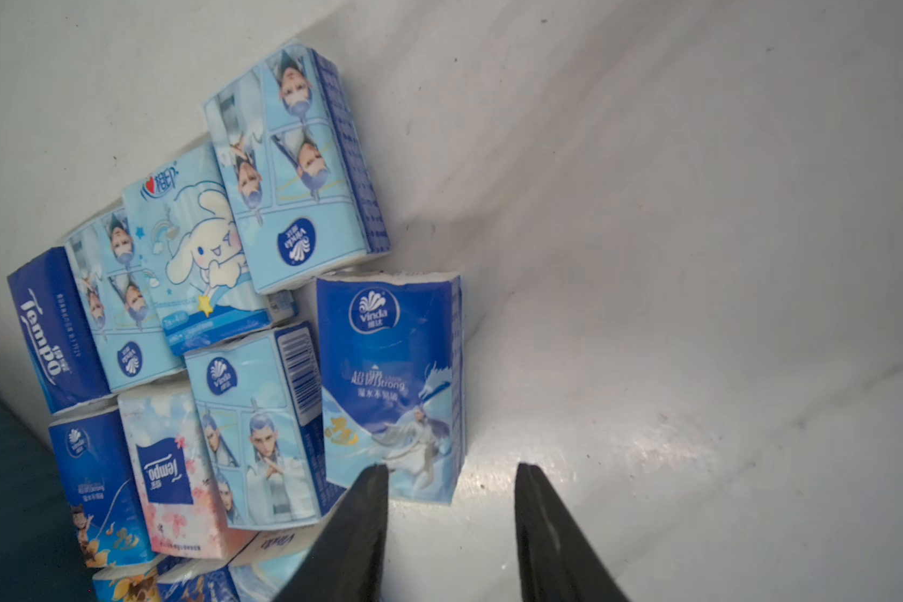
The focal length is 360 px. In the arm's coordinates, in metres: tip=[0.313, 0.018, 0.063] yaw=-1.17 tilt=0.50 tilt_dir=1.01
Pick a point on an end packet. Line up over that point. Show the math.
End packet: at (394, 386)
Going straight down, the gripper lands at: (489, 408)
Offset right in the image ≈ -0.022 m
Offset up in the image ≈ 0.019 m
Image right, in the arm's axes = (cos(yaw), sin(yaw)) = (cos(-1.17), sin(-1.17)) = (0.390, -0.921)
Image up, in the arm's axes = (-sin(yaw), cos(yaw)) = (0.921, 0.390)
Move = offset right × image right + offset up × image up = -0.022 × (0.390, -0.921) + 0.019 × (0.921, 0.390) = (0.009, 0.028) m
Target = tip + move = (0.313, 0.018) + (0.009, 0.028) = (0.322, 0.046) m
Length of the move = √(0.009² + 0.028²) = 0.029 m
Lined up before the move (within 0.02 m)? 0.029 ≥ 0.02, so no
